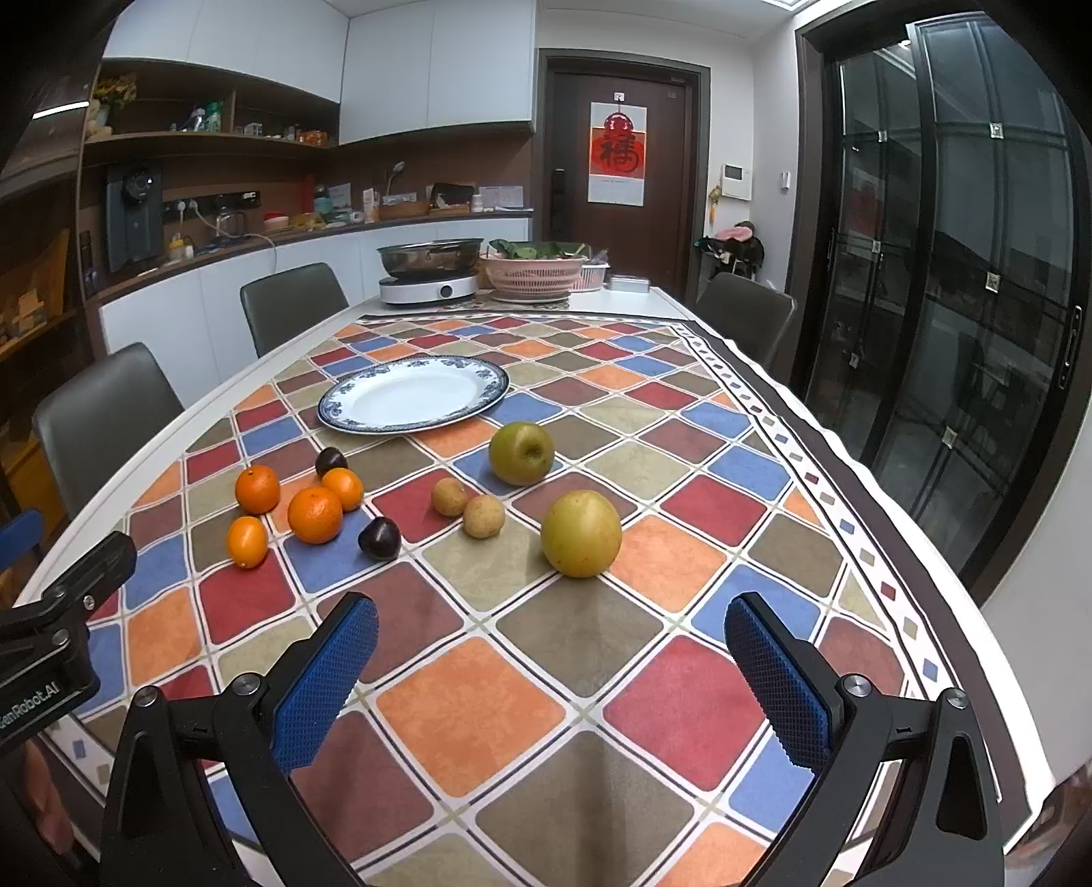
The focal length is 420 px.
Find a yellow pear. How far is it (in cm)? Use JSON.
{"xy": [581, 533], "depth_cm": 22.5}
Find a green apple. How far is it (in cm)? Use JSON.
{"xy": [521, 452], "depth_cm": 29.6}
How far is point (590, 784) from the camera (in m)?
0.14
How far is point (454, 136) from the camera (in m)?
1.64
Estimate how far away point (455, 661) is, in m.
0.19
